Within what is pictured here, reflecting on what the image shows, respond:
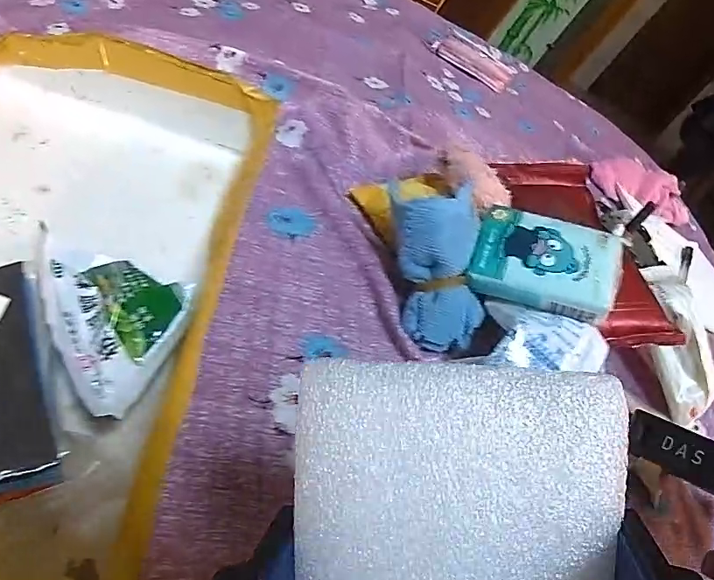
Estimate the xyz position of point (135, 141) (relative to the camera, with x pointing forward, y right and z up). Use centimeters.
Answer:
(27.1, -12.2, 8.4)

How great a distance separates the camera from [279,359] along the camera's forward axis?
22.2cm

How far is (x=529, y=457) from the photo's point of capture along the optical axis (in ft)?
0.342

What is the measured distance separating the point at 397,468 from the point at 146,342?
0.110 meters

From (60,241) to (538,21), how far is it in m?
1.399

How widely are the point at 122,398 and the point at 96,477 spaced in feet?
0.090

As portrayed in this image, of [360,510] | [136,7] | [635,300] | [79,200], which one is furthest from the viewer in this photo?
[136,7]

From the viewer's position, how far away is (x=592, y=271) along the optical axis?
9.85 inches

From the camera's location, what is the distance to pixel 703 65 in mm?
3577

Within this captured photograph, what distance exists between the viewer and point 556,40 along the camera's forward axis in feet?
4.259

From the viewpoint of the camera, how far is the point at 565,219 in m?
0.314

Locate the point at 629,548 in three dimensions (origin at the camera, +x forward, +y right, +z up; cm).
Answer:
(8.6, 5.2, -5.0)

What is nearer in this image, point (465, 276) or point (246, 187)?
point (246, 187)

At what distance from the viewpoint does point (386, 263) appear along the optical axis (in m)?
0.286

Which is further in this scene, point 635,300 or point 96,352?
point 635,300

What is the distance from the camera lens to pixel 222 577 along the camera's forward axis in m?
0.084

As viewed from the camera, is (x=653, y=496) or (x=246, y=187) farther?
(x=653, y=496)

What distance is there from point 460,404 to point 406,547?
0.032 m

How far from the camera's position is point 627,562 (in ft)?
0.280

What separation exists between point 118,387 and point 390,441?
10.6 cm

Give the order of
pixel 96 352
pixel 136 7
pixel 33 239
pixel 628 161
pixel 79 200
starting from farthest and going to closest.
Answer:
1. pixel 628 161
2. pixel 136 7
3. pixel 79 200
4. pixel 33 239
5. pixel 96 352

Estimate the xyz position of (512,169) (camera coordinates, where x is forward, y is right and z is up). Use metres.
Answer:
(0.358, 0.104, 0.086)

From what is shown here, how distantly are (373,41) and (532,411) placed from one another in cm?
50.8
